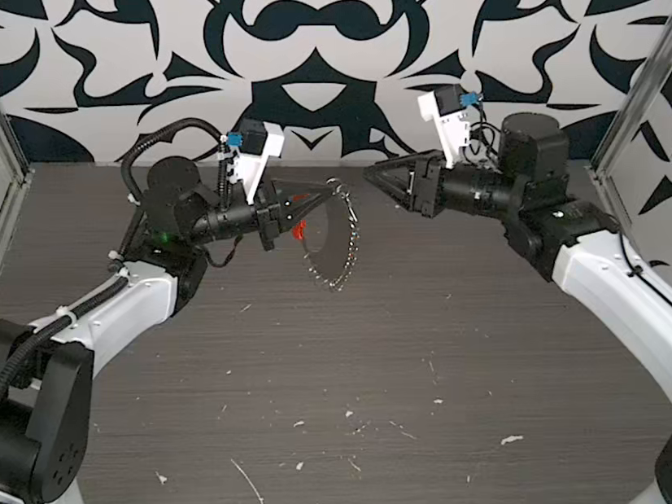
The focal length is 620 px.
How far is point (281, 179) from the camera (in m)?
0.748
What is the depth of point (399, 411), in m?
0.916
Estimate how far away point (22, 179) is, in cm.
126.2
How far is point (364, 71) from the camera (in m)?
1.129
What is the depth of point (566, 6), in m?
1.033
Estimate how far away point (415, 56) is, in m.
1.105
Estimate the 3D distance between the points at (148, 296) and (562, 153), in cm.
44.5
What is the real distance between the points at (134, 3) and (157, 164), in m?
0.463
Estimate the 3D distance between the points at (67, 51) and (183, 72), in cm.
20.4
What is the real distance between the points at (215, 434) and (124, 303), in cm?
38.6
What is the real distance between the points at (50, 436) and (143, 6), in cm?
76.8
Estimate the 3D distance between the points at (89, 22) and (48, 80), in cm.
16.1
